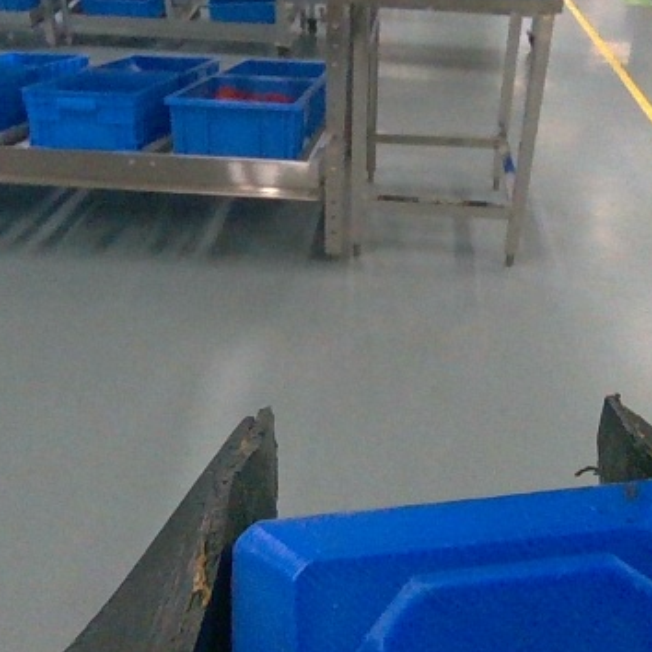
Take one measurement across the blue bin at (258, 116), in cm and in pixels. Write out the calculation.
Real size ≈ 35.6 cm
Opposite edges: (171, 112), (309, 119)
Size in the image = √((309 - 171)² + (119 - 112)²) = 138 px
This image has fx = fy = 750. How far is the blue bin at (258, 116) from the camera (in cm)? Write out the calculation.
Distance from the camera = focal length · real size / size in the image = 750 · 35.6 / 138 = 193.5 cm
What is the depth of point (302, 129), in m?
1.992
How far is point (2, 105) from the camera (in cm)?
213.7
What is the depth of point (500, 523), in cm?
6.7
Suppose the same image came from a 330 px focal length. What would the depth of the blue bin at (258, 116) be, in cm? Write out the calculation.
Distance from the camera = focal length · real size / size in the image = 330 · 35.6 / 138 = 85.1 cm
